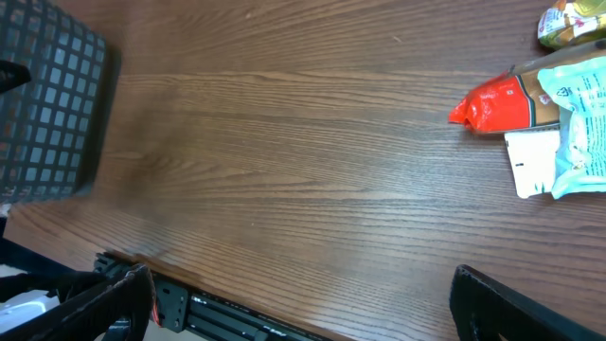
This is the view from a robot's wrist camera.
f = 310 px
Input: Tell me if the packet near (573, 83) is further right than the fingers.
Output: yes
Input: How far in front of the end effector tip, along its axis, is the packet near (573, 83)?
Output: 215 millimeters
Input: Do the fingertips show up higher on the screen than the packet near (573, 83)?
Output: no
